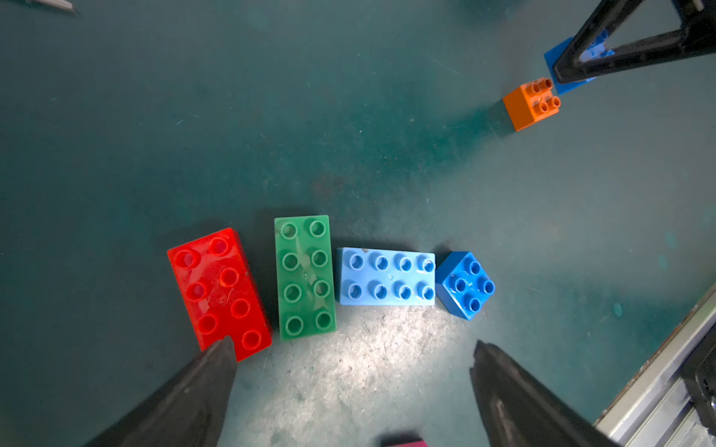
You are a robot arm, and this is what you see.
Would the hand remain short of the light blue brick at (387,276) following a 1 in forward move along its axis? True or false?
true
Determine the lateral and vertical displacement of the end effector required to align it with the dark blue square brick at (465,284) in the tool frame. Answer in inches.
It's 2.8 in to the right and 0.9 in down in the gripper's frame.
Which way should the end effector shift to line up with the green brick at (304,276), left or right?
Looks like left.
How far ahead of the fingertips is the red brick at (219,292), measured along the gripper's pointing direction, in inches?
Approximately 1.4 in.
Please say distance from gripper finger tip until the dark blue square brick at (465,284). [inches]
It measures 3.9 in.
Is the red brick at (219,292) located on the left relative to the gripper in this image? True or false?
true
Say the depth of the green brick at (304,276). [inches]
Roughly 5.5 in from the viewpoint.
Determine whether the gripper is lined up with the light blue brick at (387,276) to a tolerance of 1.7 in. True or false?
true
